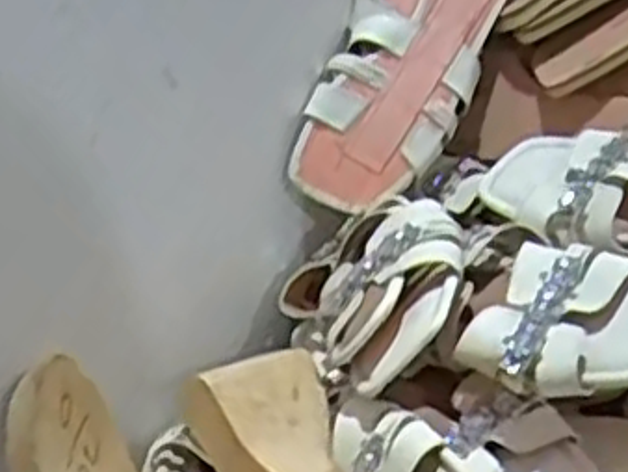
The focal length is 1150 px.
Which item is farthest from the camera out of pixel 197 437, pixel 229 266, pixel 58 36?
pixel 229 266

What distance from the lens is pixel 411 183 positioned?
0.767m

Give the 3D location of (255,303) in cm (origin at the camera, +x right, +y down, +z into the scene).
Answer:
(-3.9, 4.6, 77.3)

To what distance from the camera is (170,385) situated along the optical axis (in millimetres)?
693

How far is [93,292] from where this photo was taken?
63.0cm

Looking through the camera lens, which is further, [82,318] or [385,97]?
[385,97]

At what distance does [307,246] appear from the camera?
0.789 metres

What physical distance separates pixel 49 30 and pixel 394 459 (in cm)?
27.6

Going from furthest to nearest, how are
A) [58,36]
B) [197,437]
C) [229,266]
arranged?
[229,266] > [197,437] > [58,36]

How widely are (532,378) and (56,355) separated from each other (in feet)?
0.828

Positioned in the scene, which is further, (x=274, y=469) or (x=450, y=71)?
(x=450, y=71)

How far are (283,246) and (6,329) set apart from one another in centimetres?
24.5

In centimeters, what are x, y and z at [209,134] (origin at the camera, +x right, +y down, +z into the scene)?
(-6.4, -6.1, 70.1)

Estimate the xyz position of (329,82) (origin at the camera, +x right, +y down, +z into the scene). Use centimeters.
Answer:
(1.1, -10.1, 75.7)

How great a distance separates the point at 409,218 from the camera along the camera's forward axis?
0.682 m

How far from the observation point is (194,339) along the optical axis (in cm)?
71.4

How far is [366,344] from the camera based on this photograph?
63.9 centimetres

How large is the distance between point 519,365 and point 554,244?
107 mm

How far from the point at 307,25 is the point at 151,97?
0.492 ft

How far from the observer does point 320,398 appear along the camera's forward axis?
26.58 inches

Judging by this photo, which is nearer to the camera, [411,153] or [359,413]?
[359,413]

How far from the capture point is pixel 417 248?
0.651 metres

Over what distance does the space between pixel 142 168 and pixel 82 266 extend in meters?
0.066
